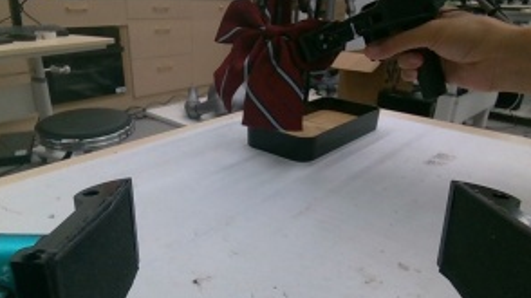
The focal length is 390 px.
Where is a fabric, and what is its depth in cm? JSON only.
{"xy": [264, 65], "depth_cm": 40.7}
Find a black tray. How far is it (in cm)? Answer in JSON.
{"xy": [298, 149], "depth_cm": 44.6}
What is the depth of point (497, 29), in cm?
32.6
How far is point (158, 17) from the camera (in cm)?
282.3
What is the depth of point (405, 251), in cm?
29.5
